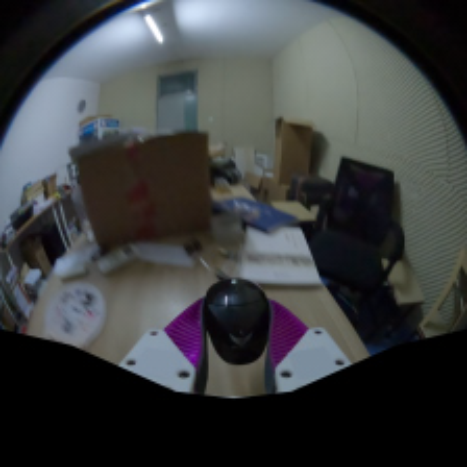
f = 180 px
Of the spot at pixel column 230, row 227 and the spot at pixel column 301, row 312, the spot at pixel column 230, row 227 is higher.
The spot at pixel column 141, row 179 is 19.6cm above the table.
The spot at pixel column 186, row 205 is 9.6cm above the table.
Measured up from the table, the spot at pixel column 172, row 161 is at 23.3cm.
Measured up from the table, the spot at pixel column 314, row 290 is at 0.0cm.
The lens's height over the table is 28.6cm.
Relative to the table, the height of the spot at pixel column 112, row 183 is 20.4cm.
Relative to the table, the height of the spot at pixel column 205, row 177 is 17.2cm.
